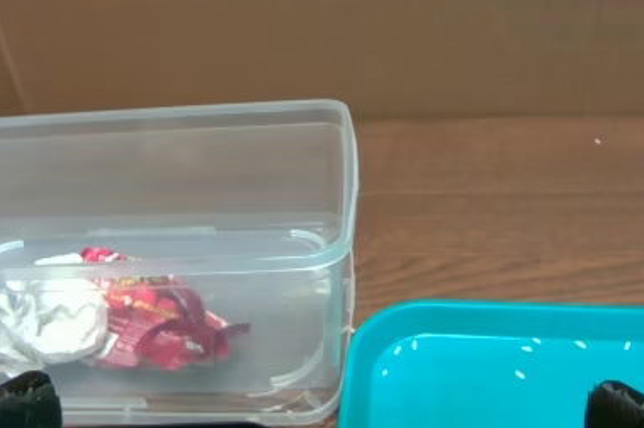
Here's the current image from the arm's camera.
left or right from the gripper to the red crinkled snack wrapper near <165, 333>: left
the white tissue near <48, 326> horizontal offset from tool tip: left 14.5 centimetres
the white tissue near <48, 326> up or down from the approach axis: down
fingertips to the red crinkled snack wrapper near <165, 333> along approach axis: 14.5 centimetres
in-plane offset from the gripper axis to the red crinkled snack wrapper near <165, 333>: left 7.7 centimetres and down 10.2 centimetres
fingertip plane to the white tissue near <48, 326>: 16.2 centimetres
